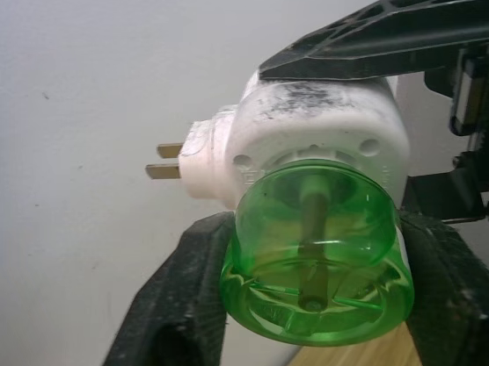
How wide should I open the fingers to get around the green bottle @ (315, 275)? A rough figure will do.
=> 4 centimetres.
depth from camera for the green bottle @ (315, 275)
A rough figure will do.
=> 7 centimetres.
